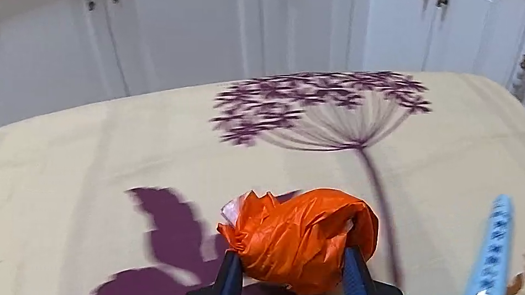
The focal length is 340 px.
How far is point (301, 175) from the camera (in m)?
0.193
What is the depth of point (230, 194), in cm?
18.3
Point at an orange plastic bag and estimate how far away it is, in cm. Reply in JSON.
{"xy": [291, 242], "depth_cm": 10.8}
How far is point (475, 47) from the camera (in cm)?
61.4
